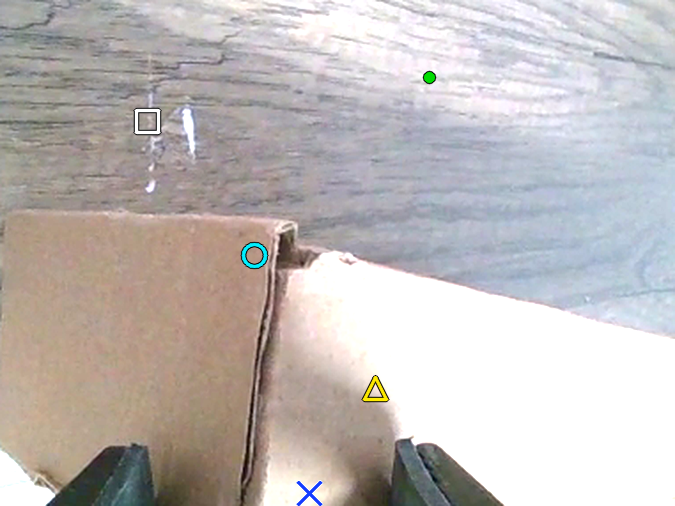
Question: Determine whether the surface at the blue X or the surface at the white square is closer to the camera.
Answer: the surface at the blue X

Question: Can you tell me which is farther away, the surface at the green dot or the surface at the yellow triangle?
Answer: the surface at the green dot

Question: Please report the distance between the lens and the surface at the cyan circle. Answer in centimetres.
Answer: 8.3 cm

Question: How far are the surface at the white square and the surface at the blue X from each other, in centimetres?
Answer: 10.8 cm

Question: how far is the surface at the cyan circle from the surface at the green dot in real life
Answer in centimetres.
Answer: 16.0 cm

